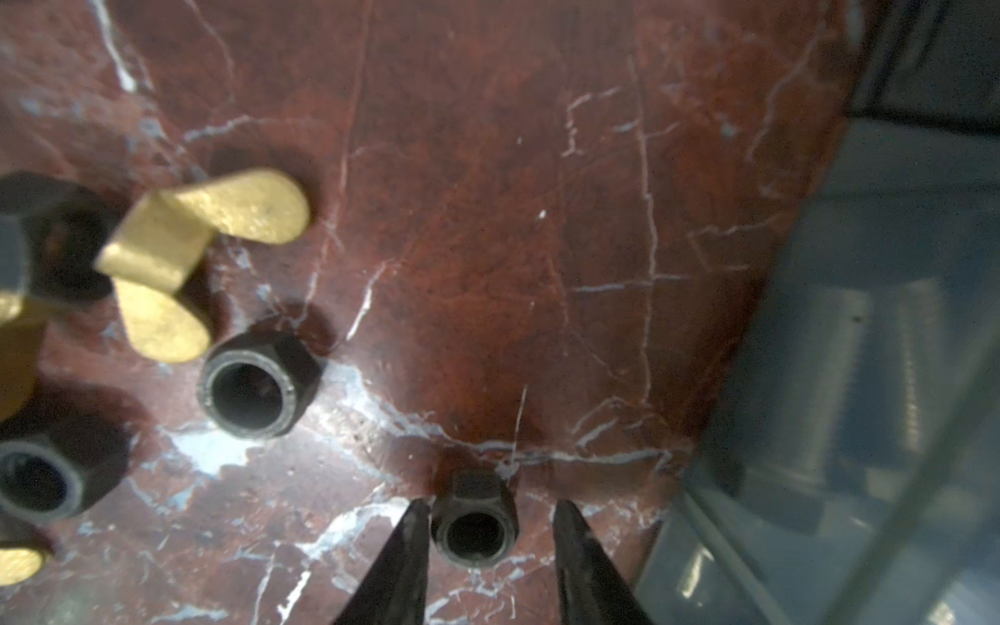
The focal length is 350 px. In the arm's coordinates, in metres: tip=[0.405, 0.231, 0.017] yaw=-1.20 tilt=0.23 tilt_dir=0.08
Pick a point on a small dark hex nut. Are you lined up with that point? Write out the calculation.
Small dark hex nut: at (475, 528)
Spot straight below the gripper: (492, 514)
Gap right in the image ≈ -0.004 m
Gap up in the image ≈ -0.003 m
Image right, in the arm's axes = (cos(yaw), sin(yaw)) = (cos(-1.20), sin(-1.20)) = (0.362, -0.932)
Image up, in the arm's axes = (-sin(yaw), cos(yaw)) = (0.932, 0.362)
Move = gap right × image right + gap up × image up = -0.004 × (0.362, -0.932) + (-0.003) × (0.932, 0.362) = (-0.004, 0.003) m
Target = tip + move = (0.405, 0.231) + (-0.004, 0.003) = (0.401, 0.234) m
Distance to move = √((-0.004)² + 0.003²) = 0.005 m
Lined up (within 0.02 m)? 0.005 < 0.02, so yes
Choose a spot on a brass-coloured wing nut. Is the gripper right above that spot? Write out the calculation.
Brass-coloured wing nut: at (200, 238)
Spot straight below the gripper: (492, 514)
Gap right in the image ≈ -0.057 m
Gap up in the image ≈ 0.069 m
Image right, in the arm's axes = (cos(yaw), sin(yaw)) = (cos(-1.20), sin(-1.20)) = (0.362, -0.932)
Image up, in the arm's axes = (-sin(yaw), cos(yaw)) = (0.932, 0.362)
Move = gap right × image right + gap up × image up = -0.057 × (0.362, -0.932) + 0.069 × (0.932, 0.362) = (0.044, 0.078) m
Target = tip + move = (0.405, 0.231) + (0.044, 0.078) = (0.449, 0.309) m
Distance to move = √(0.044² + 0.078²) = 0.090 m
Lined up (within 0.02 m)? 0.090 ≥ 0.02, so no
